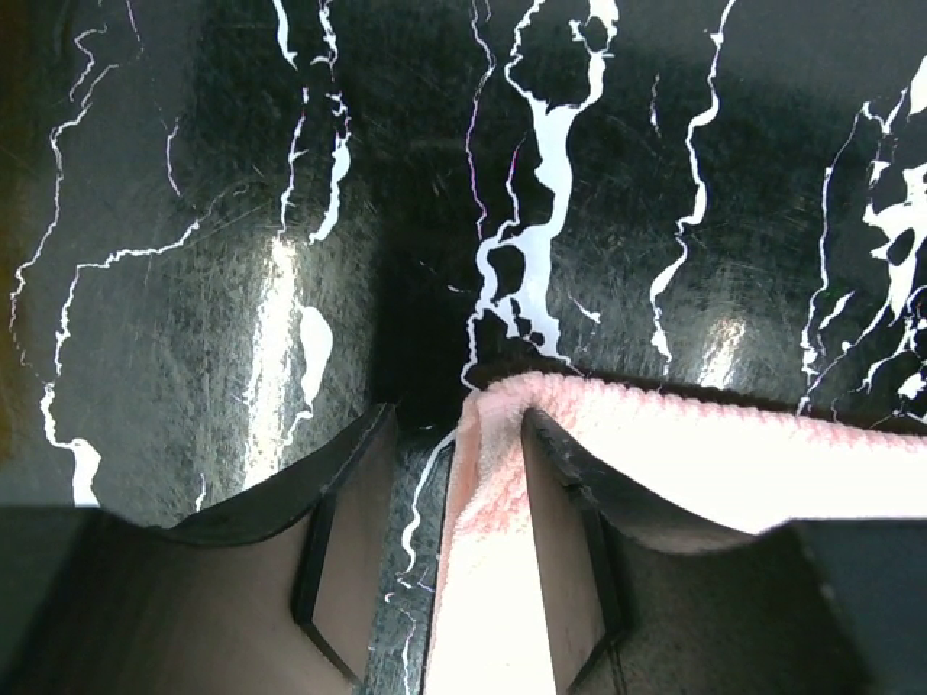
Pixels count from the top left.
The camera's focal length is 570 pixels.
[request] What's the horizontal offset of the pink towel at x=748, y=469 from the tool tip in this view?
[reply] right 8.2 cm
